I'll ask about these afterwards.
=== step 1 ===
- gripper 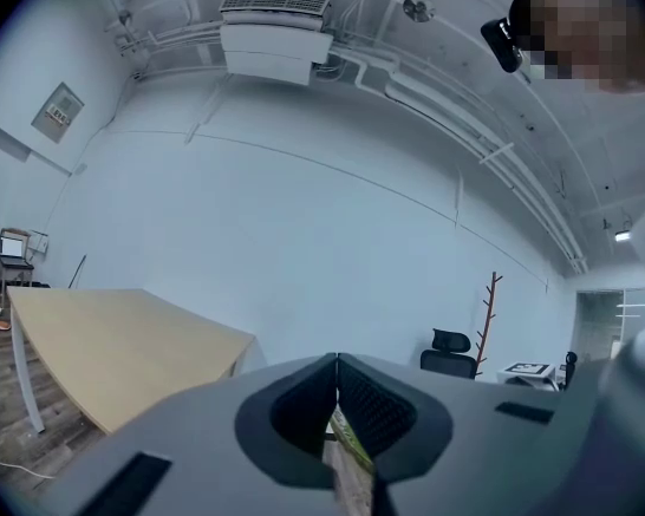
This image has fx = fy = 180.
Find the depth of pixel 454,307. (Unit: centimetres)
127
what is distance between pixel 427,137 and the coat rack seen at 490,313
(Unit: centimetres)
183
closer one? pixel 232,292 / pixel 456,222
pixel 232,292
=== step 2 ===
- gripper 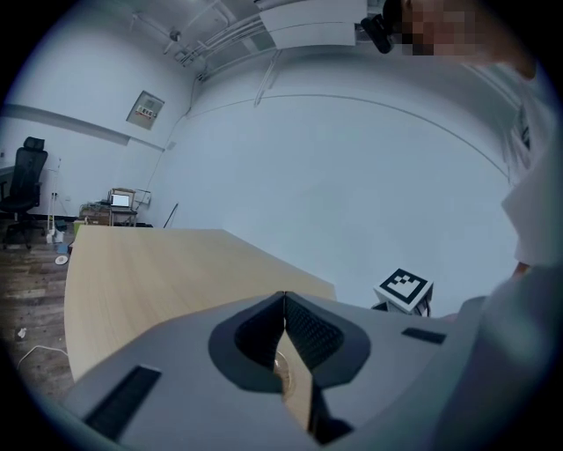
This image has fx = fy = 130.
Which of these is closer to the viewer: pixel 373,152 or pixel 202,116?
pixel 373,152
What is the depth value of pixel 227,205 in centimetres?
119
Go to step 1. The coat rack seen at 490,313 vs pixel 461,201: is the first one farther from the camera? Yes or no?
No.
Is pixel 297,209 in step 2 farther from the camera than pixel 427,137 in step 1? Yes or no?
No.
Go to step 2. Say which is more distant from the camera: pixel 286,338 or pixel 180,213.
pixel 180,213
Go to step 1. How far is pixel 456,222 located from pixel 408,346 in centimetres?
120
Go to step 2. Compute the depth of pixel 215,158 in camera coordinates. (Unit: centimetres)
130
